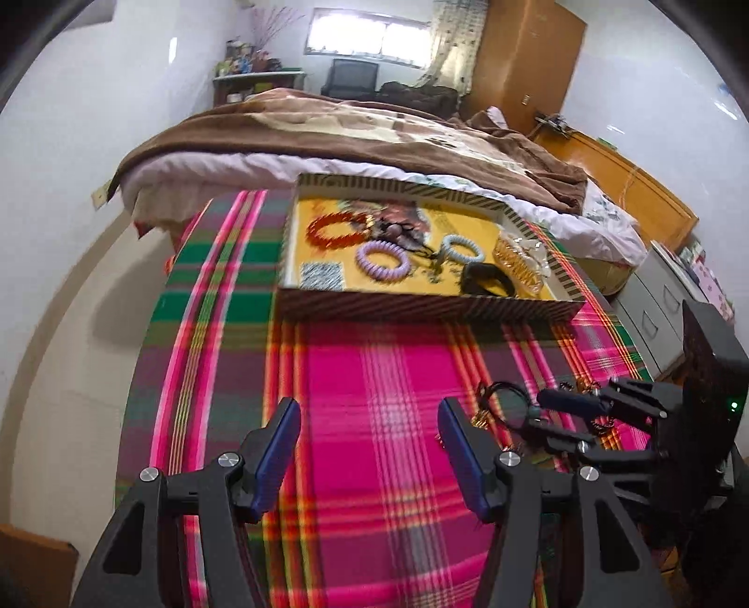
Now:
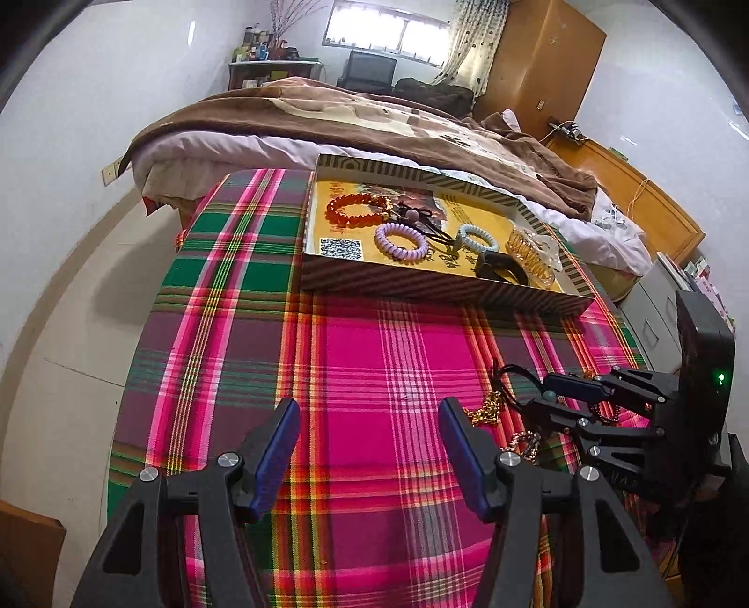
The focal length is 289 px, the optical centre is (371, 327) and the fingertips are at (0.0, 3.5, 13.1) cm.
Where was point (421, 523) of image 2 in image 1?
[407, 543]
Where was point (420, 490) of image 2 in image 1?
[405, 512]
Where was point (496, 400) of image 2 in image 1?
[482, 420]
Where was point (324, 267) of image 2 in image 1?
[304, 296]
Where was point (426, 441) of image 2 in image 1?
[411, 465]
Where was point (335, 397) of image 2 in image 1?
[319, 427]
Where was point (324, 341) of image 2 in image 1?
[307, 371]
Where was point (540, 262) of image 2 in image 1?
[527, 269]
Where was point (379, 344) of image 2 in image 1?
[362, 370]
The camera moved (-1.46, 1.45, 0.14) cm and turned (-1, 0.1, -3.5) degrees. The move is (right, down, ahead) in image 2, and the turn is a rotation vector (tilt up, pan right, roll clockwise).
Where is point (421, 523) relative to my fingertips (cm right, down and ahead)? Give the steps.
Match in image 1: (407, 543)
Lens distortion: too large to triangulate
Depth by eye ≈ 13.1 cm
Right of the camera ≈ 2.8 cm
Down from the camera ≈ 10.8 cm
From the fingertips = (right, down, depth) − fingertips = (2.8, 10.8, 13.1) − (0.0, 3.5, 13.1) = (2.8, 7.3, 0.0) cm
Between the fingers? no
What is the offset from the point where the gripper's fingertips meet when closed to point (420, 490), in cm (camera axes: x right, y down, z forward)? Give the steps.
Match in image 1: (405, 512)
Lens distortion: too large to triangulate
Depth by eye ≈ 14.3 cm
Right of the camera ≈ 2.8 cm
Down from the camera ≈ 9.3 cm
From the fingertips = (right, down, depth) − fingertips = (2.8, 9.3, 14.3) − (0.0, 3.5, 13.1) = (2.8, 5.8, 1.2) cm
Between the fingers? no
